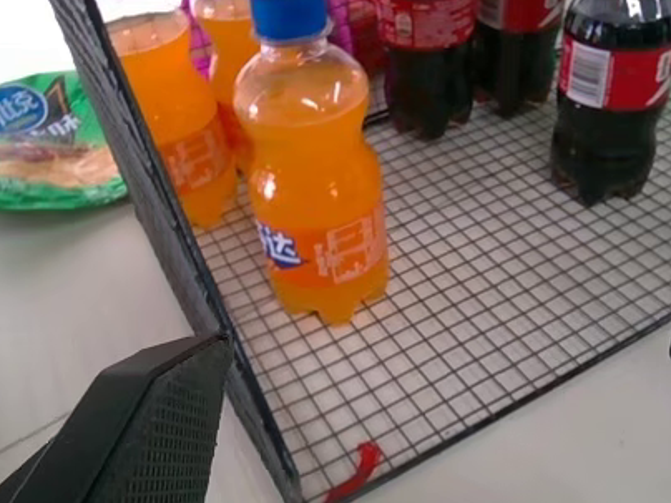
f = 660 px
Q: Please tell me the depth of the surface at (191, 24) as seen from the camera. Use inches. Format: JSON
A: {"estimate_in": 15.5}
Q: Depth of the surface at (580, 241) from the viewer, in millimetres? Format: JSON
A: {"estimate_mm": 353}
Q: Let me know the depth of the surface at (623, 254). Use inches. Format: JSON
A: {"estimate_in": 13.4}
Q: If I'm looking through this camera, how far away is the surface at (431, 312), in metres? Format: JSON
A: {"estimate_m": 0.329}
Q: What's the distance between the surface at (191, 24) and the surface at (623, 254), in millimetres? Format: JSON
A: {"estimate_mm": 280}
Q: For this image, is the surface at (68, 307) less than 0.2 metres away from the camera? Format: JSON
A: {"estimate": false}
